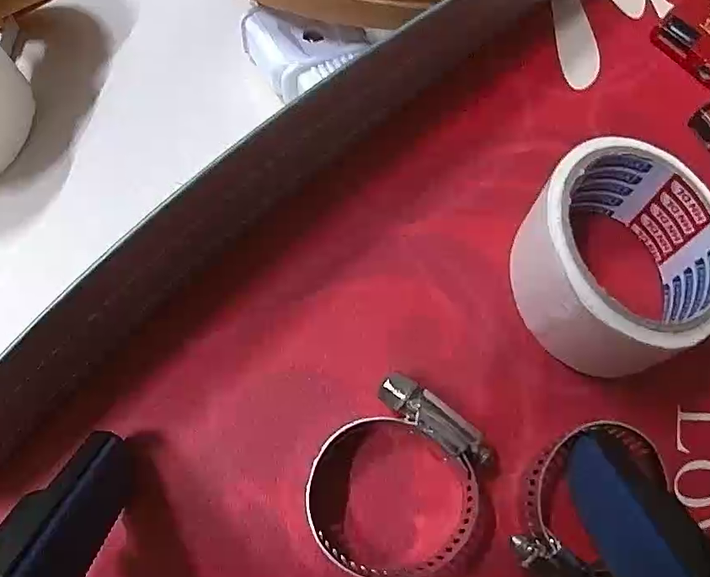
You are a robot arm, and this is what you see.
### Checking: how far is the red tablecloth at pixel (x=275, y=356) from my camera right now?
Around 12.0 cm.

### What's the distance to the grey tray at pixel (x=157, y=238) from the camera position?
Around 10.0 cm.

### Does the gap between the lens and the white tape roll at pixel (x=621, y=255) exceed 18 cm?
Nope.

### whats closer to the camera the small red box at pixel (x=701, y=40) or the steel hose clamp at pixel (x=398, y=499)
The steel hose clamp.

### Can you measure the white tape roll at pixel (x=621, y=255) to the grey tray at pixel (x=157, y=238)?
Around 11.9 cm.

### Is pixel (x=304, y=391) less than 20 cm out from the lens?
Yep.

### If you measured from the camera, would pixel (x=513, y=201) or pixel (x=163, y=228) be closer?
Pixel (x=163, y=228).

